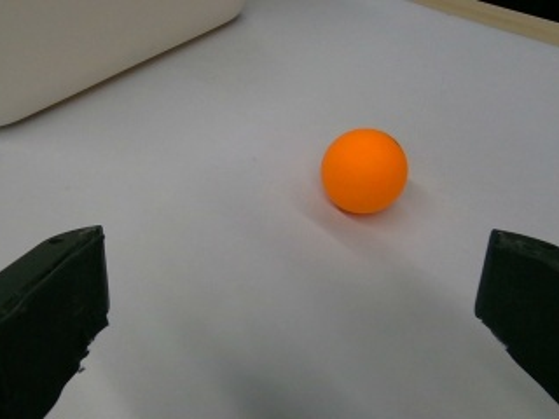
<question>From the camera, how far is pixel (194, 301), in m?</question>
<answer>0.163 m.</answer>
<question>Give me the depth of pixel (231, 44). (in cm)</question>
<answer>30.1 cm.</answer>
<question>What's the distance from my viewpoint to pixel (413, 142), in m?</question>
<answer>0.228 m.</answer>
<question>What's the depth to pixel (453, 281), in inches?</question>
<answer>6.7 in.</answer>
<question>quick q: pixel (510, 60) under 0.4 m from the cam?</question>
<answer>Yep.</answer>
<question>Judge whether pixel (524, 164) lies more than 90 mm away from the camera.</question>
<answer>Yep.</answer>
